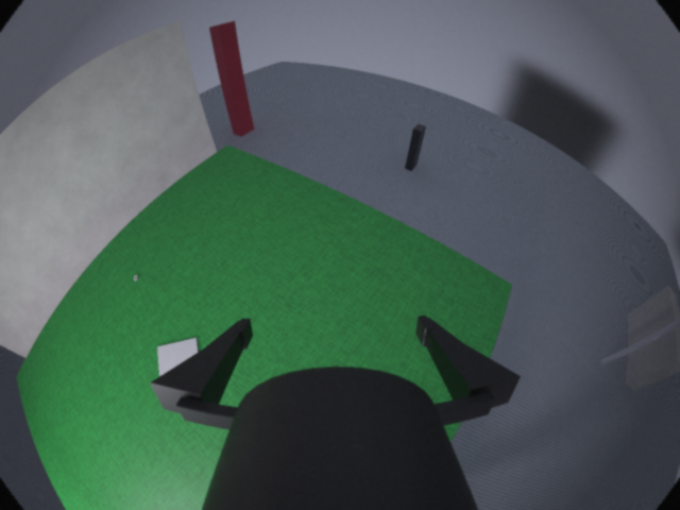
Tell me the distance between the point at (524, 470) and the point at (387, 235). [cm] No need to be exact.
Answer:
154 cm
Please tell me the depth of the point at (575, 227) as seen from the camera. [cm] No need to be exact.
Answer:
173 cm
The point at (473, 321) or the point at (158, 121), which one's closer?
Answer:
The point at (473, 321)
Give me the range from the camera to the point at (387, 235). [cm] No need to be exact.
Answer:
44 cm
What distance is there between the point at (458, 244) and the point at (502, 269) in cm? No need to be exact.
Answer:
36 cm
What's the depth of the point at (458, 244) in this frame in cm? No need to be exact.
Answer:
158 cm
In terms of depth, which comes first from the camera: the point at (524, 470) or the point at (502, 269)?
Answer:
The point at (524, 470)
